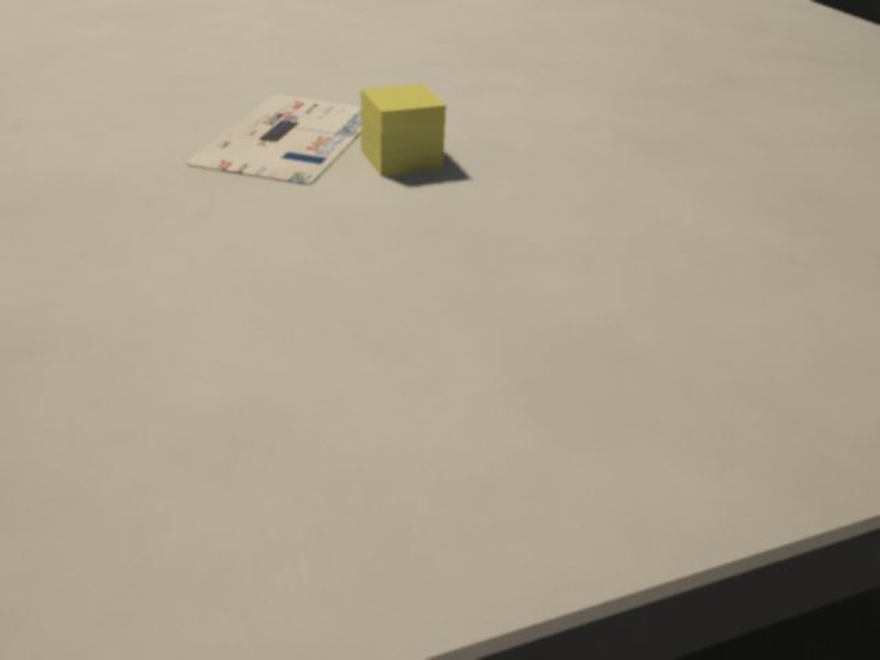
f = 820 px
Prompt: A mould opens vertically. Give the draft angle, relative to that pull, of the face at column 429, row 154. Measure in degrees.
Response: 0

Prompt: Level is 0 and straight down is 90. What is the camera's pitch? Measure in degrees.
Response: 35

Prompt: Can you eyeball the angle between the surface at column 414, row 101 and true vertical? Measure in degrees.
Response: 89

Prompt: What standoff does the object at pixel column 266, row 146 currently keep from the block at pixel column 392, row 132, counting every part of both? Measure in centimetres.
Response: 0.7

